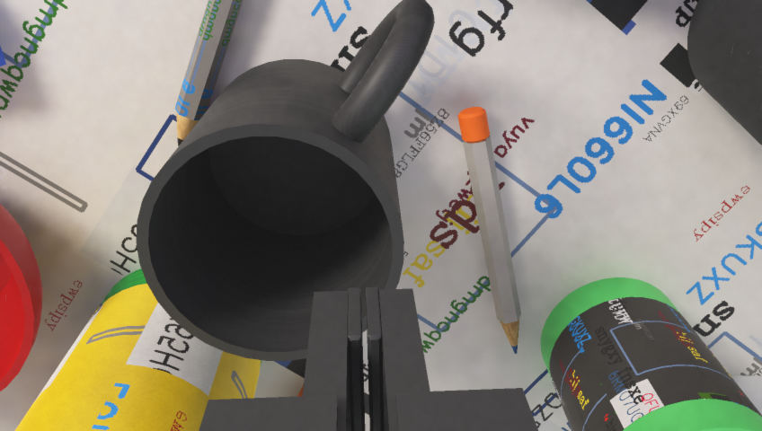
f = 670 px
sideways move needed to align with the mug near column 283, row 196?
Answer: 2.8 centimetres left, approximately.
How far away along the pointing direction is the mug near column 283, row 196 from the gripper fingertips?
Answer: Around 13.3 centimetres forward.
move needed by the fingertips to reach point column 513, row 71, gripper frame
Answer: 5.4 centimetres right, 2.0 centimetres up and 13.5 centimetres forward in the hand's frame.
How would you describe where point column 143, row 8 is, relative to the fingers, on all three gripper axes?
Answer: 7.0 centimetres left, 4.1 centimetres up and 13.6 centimetres forward to reach point column 143, row 8.
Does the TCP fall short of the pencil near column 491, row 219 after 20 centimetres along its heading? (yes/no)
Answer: No
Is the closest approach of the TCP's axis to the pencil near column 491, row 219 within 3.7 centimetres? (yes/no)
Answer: No
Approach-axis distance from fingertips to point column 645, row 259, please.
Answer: 13.6 centimetres more.
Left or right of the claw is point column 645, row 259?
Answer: Going by the photo, right.
